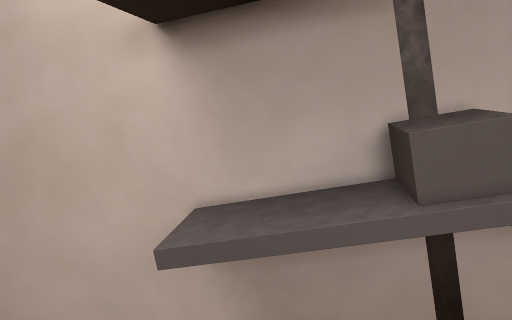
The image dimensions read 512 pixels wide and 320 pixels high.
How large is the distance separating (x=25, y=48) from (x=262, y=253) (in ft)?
3.146

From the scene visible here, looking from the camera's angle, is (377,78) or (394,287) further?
(394,287)

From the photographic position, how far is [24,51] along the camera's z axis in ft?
4.182

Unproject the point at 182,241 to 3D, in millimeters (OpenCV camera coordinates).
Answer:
(-169, 188, 973)

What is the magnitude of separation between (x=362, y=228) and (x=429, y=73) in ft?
1.678

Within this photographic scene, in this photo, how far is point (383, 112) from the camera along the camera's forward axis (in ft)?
3.811

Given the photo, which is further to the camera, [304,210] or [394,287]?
[394,287]

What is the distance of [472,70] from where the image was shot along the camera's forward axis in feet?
3.653

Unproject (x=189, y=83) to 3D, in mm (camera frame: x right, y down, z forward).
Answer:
(-192, -221, 1222)

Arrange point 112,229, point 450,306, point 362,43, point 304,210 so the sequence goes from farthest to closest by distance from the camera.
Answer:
point 112,229 > point 450,306 > point 362,43 > point 304,210

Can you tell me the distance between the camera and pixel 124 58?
123.6 centimetres

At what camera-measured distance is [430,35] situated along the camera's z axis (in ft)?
3.652

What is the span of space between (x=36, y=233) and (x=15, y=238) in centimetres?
8.0

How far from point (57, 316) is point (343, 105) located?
115.6 cm

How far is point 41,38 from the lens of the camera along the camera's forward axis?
126.1 cm

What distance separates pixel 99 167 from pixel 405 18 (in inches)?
38.64

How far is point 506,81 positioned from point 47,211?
4.584ft

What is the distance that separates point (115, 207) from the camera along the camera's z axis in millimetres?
1318

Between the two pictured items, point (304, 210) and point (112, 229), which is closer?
point (304, 210)

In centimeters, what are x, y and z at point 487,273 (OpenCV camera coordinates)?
(65.5, 32.1, 119.5)

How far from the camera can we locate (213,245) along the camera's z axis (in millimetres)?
929

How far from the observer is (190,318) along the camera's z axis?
4.417 ft

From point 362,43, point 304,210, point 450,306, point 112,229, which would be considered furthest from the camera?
point 112,229
